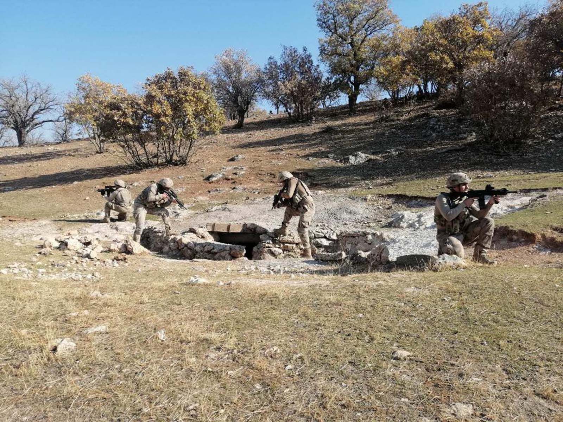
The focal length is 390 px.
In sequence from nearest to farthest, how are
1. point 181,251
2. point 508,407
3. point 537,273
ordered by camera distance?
point 508,407
point 537,273
point 181,251

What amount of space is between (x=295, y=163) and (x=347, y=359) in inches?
704

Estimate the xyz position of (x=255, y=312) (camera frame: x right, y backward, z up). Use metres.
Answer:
(-0.28, -4.32, -1.12)

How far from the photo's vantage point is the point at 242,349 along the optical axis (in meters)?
3.47

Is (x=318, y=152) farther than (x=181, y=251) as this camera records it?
Yes

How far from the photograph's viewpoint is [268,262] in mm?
8477

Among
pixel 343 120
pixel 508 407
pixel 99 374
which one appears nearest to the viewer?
pixel 508 407

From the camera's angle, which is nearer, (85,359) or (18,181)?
(85,359)

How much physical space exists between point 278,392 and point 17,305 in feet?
11.2

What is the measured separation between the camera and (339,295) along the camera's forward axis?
15.7 ft

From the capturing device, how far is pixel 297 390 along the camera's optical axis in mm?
2881

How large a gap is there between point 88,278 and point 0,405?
3.40 metres

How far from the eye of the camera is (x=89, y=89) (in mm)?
25234

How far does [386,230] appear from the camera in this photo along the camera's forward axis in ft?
33.4

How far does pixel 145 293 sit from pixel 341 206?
9.07 m

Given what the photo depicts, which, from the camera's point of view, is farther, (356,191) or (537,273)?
(356,191)

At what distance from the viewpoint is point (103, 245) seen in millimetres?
9008

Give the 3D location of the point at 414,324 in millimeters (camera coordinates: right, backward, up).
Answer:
(1314, -3842, -1119)

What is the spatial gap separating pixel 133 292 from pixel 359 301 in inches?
115

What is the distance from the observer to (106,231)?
1123 centimetres

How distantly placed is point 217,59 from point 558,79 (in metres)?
28.3

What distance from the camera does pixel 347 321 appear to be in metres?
3.97

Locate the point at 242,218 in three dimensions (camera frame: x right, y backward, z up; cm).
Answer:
(-127, -1284, -26)
